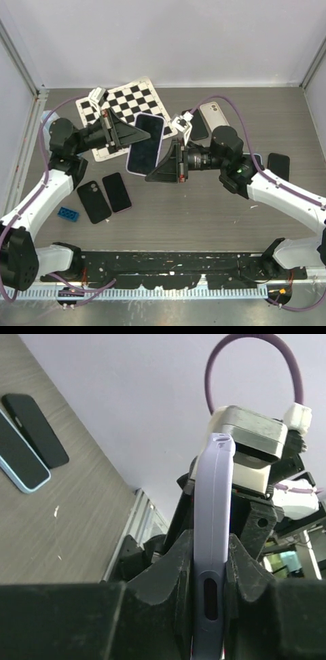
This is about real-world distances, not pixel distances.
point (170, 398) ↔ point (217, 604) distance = 28 in
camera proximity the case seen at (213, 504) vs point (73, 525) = the case seen at (213, 504)
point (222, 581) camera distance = 4 in
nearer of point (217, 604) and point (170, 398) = point (217, 604)
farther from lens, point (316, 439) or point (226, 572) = point (316, 439)
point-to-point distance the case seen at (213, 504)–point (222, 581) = 1 in
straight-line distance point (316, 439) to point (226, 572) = 32 in
